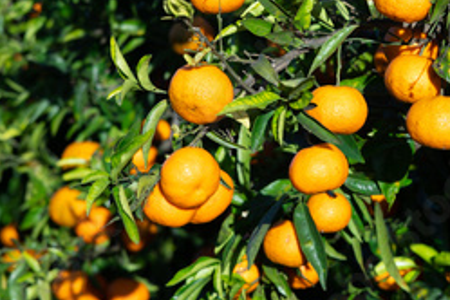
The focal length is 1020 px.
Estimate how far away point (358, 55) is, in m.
1.18
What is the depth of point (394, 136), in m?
1.09
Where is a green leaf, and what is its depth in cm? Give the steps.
Pixel: (385, 246)
Edges: (375, 203), (405, 290)
Size in the image = √((405 − 375)² + (290 − 203)²) = 92 px
Real size ≈ 9.3 cm
Distance = focal length × real size ÷ size in the image = 1020 × 9.3 ÷ 92 = 103.1 cm
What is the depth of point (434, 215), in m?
1.27
